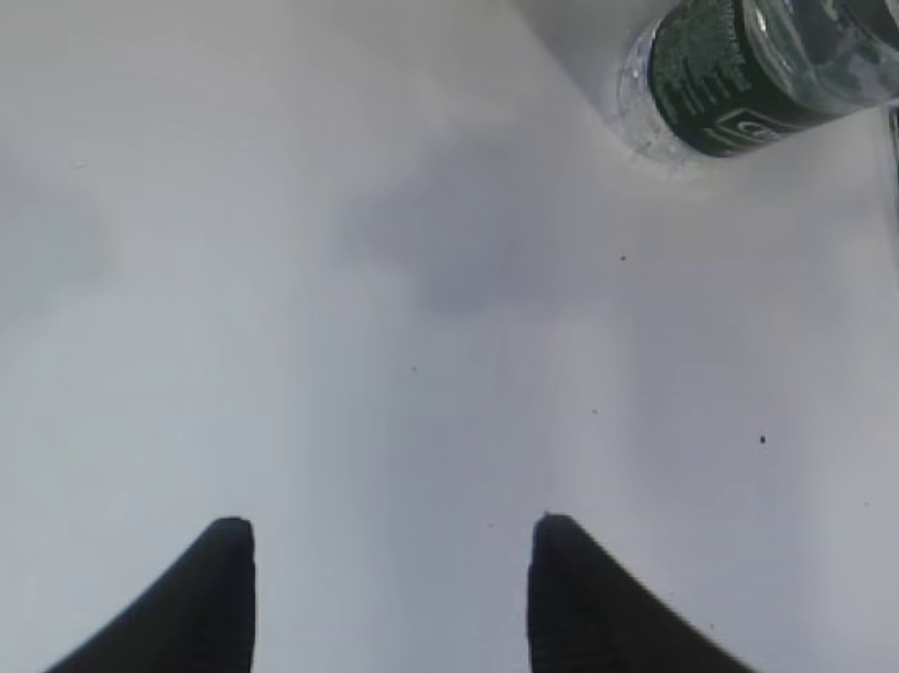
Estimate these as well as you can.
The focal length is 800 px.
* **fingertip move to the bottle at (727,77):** 0.10 meters right, then 0.07 meters up, then 0.16 meters forward.
